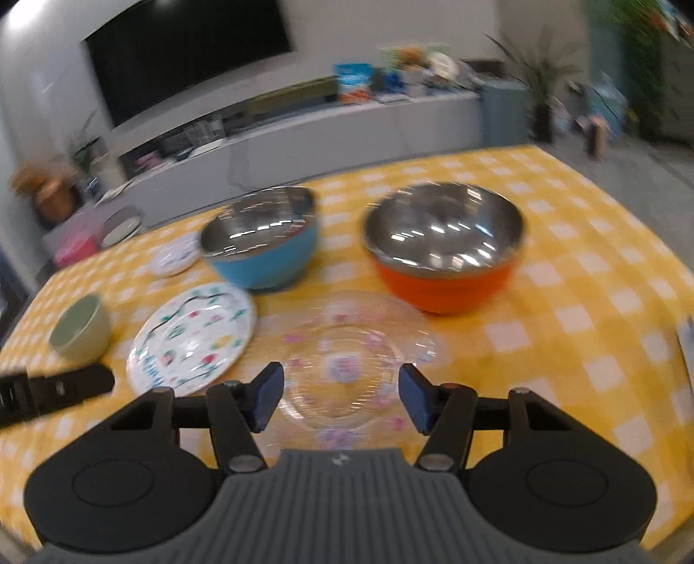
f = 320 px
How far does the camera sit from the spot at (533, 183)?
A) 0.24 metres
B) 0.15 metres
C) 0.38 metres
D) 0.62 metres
C
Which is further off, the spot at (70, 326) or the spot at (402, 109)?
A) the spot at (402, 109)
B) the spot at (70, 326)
A
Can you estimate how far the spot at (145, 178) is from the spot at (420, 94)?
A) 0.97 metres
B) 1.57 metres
B
